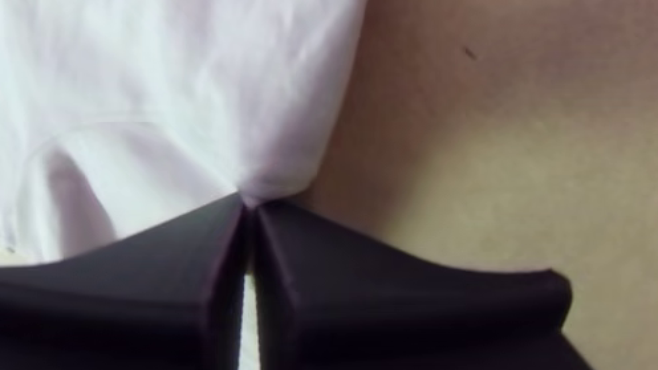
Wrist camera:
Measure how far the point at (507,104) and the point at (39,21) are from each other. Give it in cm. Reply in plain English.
Around 18.4 centimetres, point to point.

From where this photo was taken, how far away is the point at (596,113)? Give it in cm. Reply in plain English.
It's roughly 10.5 centimetres from the lens.

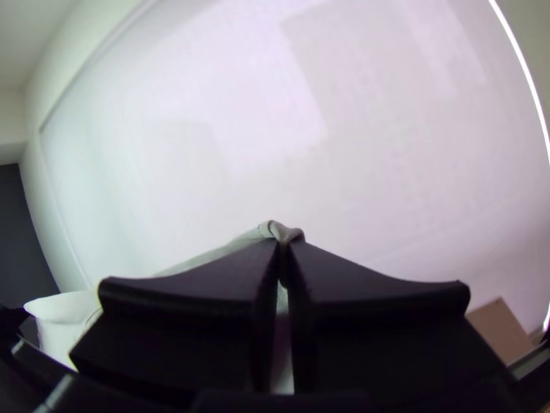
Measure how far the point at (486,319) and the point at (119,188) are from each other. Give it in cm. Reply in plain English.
Around 117.7 centimetres, point to point.

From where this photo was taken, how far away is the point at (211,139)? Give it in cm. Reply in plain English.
It's roughly 65.8 centimetres from the lens.

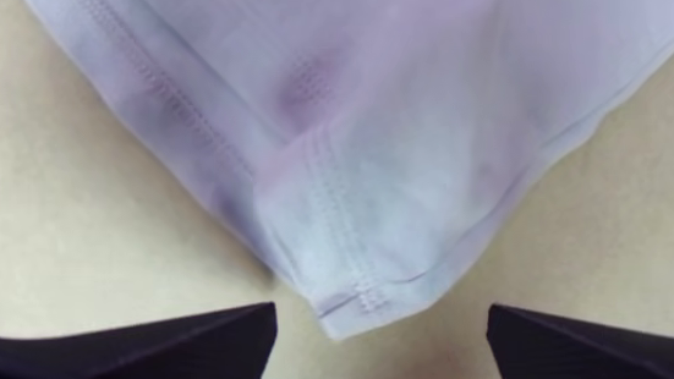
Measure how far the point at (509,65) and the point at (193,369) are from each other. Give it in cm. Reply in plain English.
Around 12.1 centimetres, point to point.

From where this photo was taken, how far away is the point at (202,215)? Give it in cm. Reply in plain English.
It's roughly 11.7 centimetres from the lens.

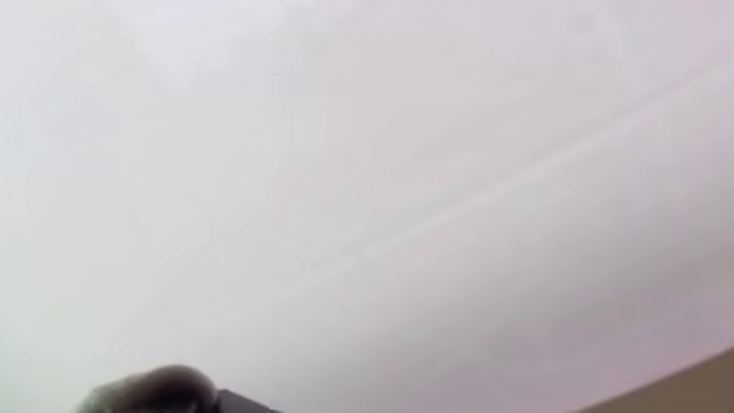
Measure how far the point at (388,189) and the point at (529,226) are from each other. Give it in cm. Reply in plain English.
Around 12.8 centimetres, point to point.

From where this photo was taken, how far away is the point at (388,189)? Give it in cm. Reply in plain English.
It's roughly 54.3 centimetres from the lens.

